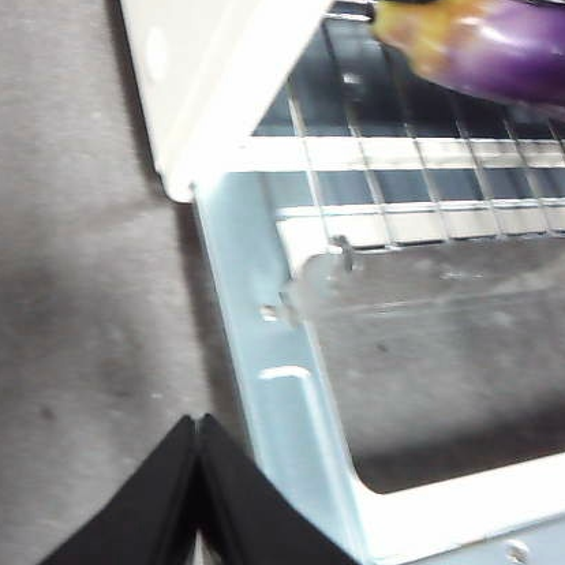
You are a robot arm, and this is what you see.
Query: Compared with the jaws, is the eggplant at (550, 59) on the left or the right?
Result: Right.
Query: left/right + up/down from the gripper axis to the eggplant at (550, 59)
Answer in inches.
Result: 5.3in right, 2.7in up.
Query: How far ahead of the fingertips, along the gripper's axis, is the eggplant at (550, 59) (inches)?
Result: Around 5.8in.
